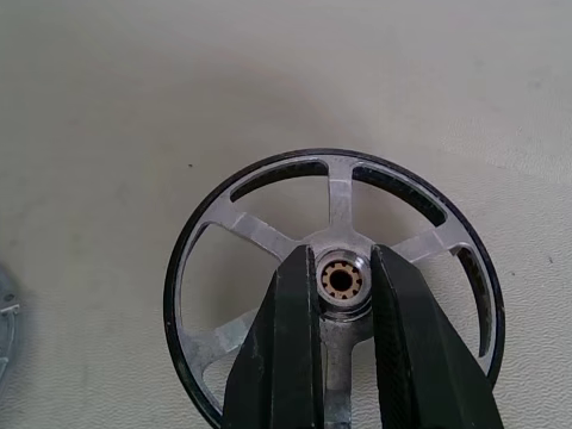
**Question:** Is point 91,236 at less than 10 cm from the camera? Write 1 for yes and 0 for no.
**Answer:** 0

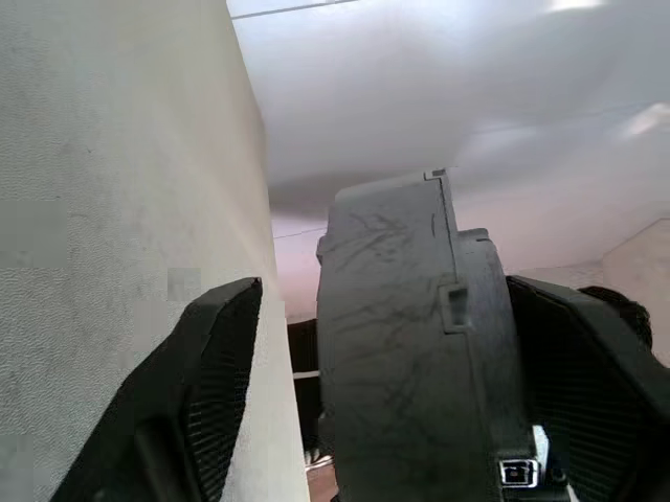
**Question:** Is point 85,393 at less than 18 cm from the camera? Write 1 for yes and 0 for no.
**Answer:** 1

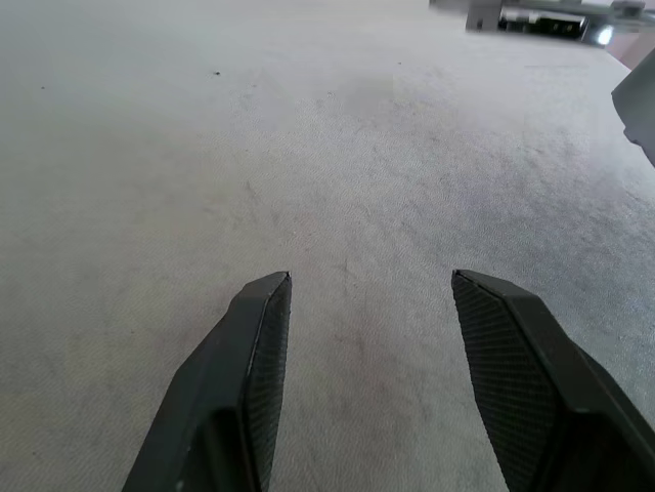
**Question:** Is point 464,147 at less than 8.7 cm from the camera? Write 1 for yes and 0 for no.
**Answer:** 0

